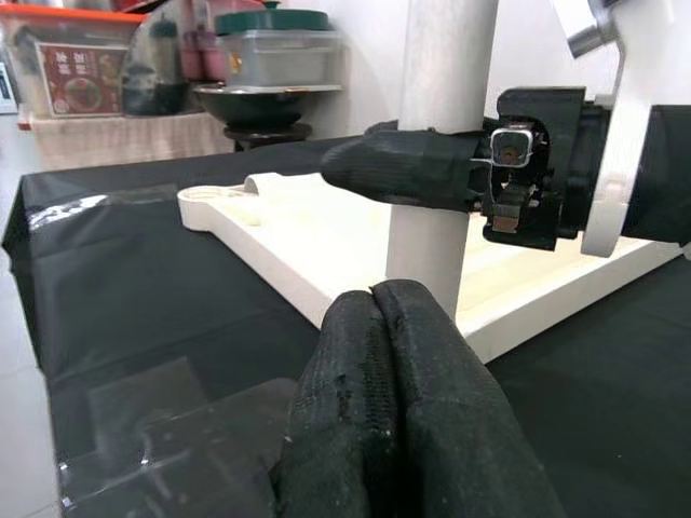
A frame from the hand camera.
How far apart are pixel (186, 16) and pixel (242, 59) in real space, point to point? Answer: 0.313 meters.
Which is nearest the camera out of pixel (242, 59) and pixel (160, 474)? Answer: Pixel (160, 474).
How far is pixel (186, 16) from where the picture was taken? Answer: 1.186 meters.
In this picture, how far from the camera is pixel (48, 71)? Answer: 0.995 meters.
Give the depth of pixel (105, 249) relative to the camera. Answer: 0.407 meters.
I need to know if pixel (611, 500) is closer than 0.3 meters to the camera. Answer: Yes.
What is the distance between the camera and pixel (347, 48)? Answer: 1.096 meters.
